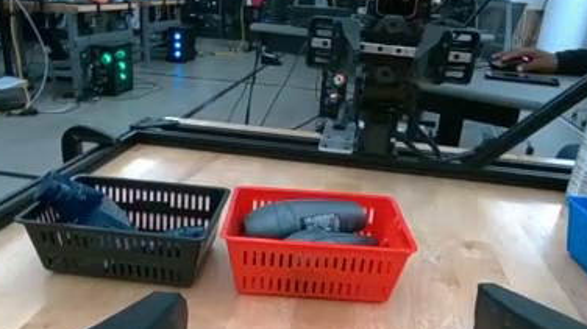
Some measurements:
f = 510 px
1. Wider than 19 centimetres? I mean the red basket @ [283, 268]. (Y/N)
N
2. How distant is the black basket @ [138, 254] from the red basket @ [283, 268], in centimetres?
roughly 11.8 centimetres
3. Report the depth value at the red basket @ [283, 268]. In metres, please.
roughly 0.403 metres
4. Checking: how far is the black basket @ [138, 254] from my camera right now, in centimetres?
roughly 40.8 centimetres
